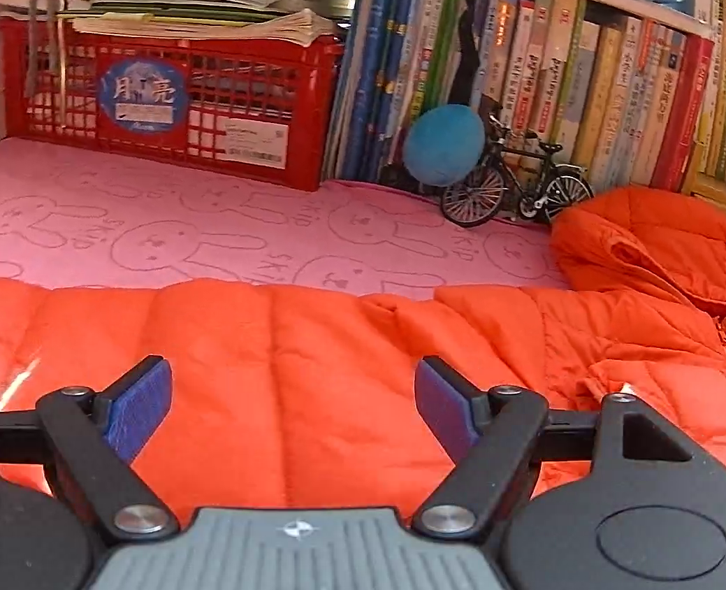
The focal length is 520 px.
| pixel (x=40, y=100) depth estimate | 454 millimeters |
| pixel (x=677, y=205) depth from viewpoint | 434 millimeters |
| pixel (x=64, y=146) camera range | 471 millimeters |
| pixel (x=40, y=100)–pixel (x=716, y=26) distance | 740 millimeters |
| closest to lens, pixel (x=372, y=263) or pixel (x=668, y=568) | pixel (x=668, y=568) |
| closest to lens, pixel (x=205, y=33) or pixel (x=716, y=26) | pixel (x=205, y=33) |
| pixel (x=205, y=33) ↔ pixel (x=668, y=568) distance | 395 millimeters |
